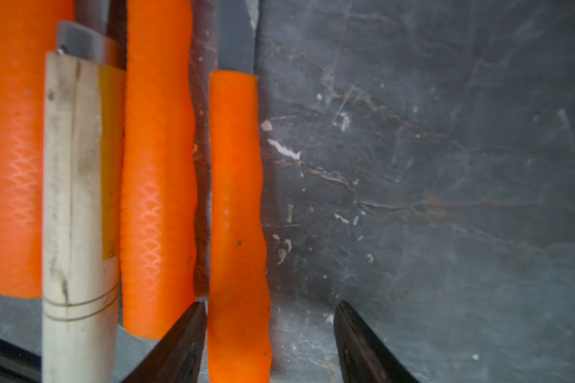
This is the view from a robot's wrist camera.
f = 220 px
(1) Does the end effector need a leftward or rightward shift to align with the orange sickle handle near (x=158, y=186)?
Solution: That's left.
